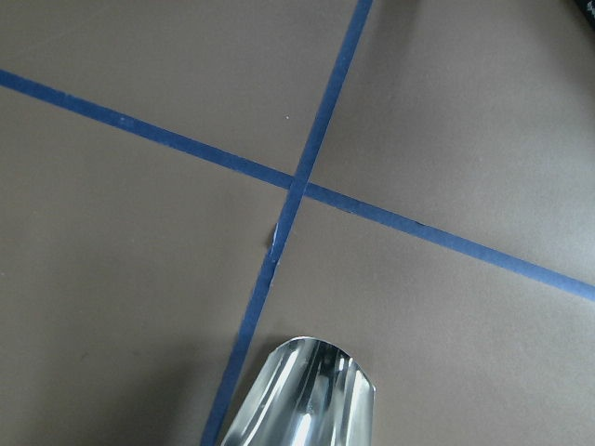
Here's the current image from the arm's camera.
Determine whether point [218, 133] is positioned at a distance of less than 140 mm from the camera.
No.

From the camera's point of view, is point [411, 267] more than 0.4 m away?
No.

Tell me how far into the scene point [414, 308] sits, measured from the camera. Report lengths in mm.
296

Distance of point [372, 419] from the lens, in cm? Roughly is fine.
28

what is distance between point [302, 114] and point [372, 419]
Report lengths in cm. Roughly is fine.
21

